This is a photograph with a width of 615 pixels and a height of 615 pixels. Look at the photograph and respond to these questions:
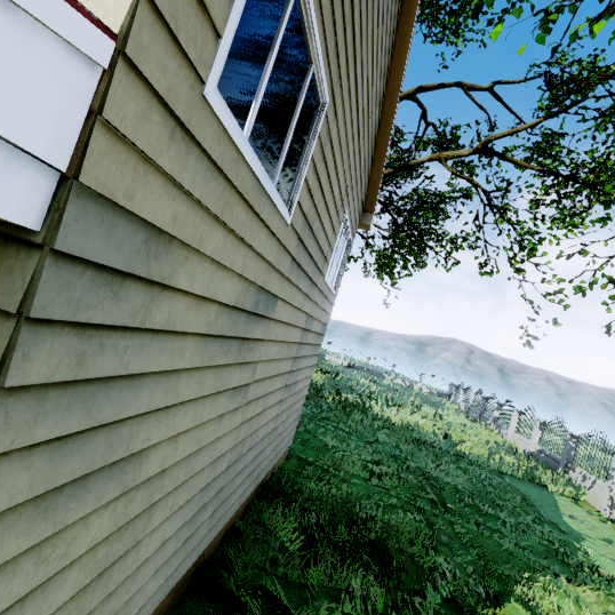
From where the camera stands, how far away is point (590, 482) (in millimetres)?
14934

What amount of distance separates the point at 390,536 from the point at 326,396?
498 inches

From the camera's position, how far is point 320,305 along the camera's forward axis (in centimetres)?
713

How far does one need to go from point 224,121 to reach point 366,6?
11.2 ft

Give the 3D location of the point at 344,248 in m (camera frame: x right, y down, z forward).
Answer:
(0.85, -1.37, 8.47)

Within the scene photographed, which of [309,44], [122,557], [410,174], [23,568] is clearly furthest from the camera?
[410,174]

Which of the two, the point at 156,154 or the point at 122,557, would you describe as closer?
the point at 156,154

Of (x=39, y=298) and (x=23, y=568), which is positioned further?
(x=23, y=568)

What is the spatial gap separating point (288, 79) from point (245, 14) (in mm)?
849

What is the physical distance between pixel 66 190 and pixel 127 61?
1.77 feet

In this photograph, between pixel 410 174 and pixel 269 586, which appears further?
pixel 410 174

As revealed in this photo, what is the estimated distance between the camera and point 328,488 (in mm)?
7832

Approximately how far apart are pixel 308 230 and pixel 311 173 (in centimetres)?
77

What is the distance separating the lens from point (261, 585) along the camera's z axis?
449 centimetres

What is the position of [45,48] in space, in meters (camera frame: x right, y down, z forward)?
(-0.78, -0.77, 1.05)

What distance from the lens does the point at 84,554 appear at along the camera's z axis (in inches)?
77.7

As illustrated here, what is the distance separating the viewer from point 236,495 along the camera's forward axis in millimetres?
4931

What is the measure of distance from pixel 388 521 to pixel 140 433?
6378 millimetres

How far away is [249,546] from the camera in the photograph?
5.14 metres

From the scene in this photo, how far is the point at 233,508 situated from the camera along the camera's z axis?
16.5 feet

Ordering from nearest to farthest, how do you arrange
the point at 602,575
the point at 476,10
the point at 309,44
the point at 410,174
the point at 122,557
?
the point at 122,557 < the point at 309,44 < the point at 476,10 < the point at 602,575 < the point at 410,174

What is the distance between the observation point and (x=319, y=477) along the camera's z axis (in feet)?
27.7

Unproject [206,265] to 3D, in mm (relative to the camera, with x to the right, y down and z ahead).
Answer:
(-658, -272, 2343)
